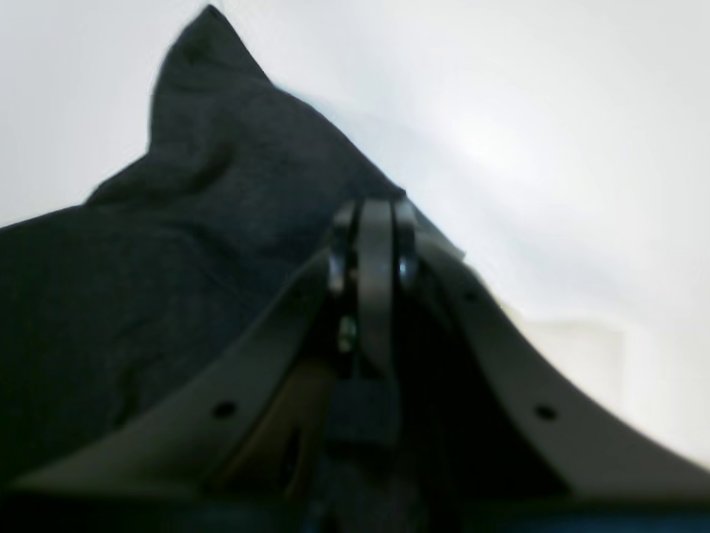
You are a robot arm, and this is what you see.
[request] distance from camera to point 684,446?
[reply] 6 inches
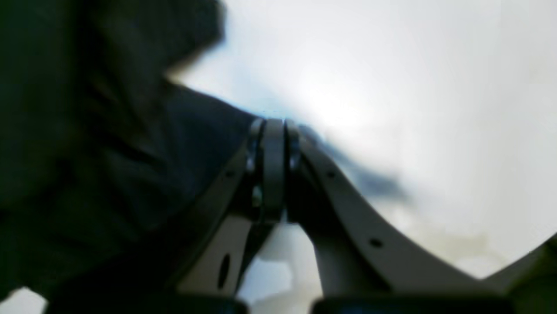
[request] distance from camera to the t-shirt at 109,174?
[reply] 5 inches
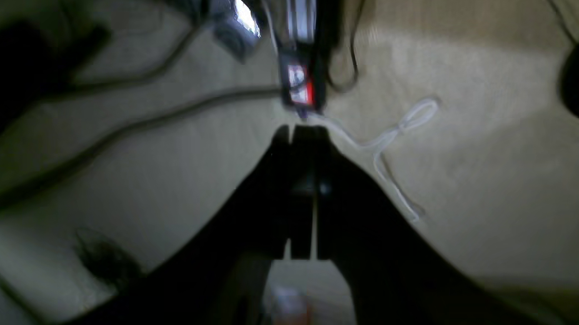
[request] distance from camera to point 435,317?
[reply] 2 inches
